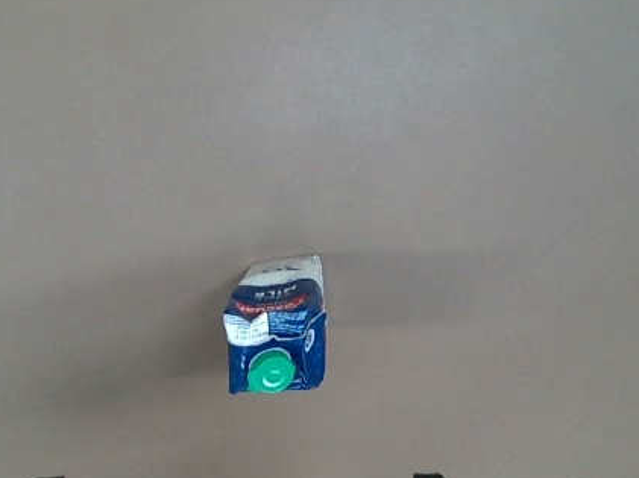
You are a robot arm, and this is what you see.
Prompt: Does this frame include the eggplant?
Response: No.

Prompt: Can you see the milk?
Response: Yes.

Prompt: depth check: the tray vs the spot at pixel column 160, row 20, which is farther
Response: The camera can't see the tray from here.

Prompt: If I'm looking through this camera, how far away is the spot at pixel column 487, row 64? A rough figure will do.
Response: 0.59 meters.

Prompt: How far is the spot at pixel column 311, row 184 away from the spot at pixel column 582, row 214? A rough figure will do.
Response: 0.28 meters.

